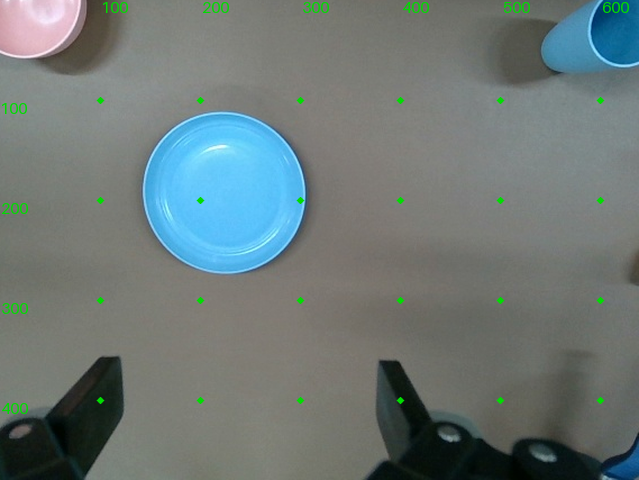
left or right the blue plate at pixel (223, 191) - Left
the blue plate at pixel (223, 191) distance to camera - 548 millimeters
